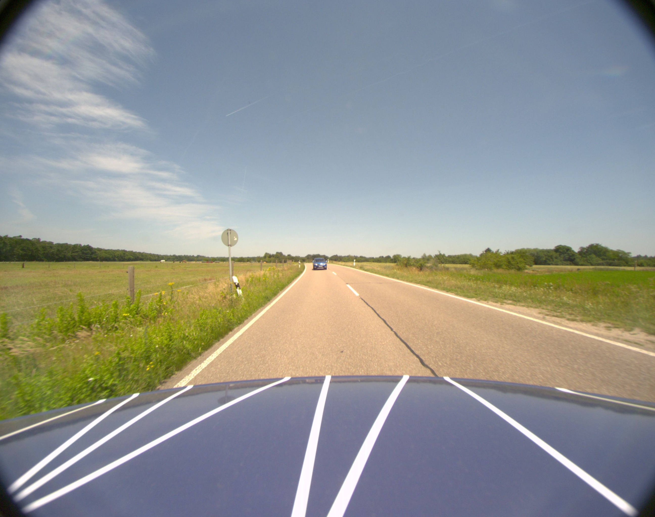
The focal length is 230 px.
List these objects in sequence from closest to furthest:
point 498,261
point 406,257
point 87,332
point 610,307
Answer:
point 87,332 → point 610,307 → point 406,257 → point 498,261

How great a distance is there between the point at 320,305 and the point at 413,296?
3765mm

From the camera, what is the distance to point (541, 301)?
23.5ft

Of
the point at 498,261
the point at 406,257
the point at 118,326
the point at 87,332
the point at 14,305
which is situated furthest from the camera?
the point at 498,261

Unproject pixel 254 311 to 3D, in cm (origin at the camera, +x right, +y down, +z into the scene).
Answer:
(-227, 155, 704)

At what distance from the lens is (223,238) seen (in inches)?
304

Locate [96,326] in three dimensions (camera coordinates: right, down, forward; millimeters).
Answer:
(-4690, 1315, 4651)

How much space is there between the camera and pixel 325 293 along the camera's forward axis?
36.0 ft

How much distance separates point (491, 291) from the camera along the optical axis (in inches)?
357

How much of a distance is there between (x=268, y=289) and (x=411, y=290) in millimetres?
6740

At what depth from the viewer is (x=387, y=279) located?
52.0ft

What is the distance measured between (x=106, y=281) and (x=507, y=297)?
25507 millimetres

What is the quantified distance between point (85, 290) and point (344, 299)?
15095 mm

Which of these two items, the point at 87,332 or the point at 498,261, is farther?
the point at 498,261

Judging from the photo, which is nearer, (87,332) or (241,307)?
(87,332)

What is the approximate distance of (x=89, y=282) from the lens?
662 inches

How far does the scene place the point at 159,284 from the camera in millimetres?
15705

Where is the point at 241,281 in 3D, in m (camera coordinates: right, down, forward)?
(-4.82, 1.16, 12.75)

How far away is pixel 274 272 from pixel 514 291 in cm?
1659

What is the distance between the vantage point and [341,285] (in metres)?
13.8

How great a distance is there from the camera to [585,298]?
22.1 ft

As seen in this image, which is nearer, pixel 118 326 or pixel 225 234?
pixel 118 326

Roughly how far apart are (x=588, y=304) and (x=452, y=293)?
11.8ft
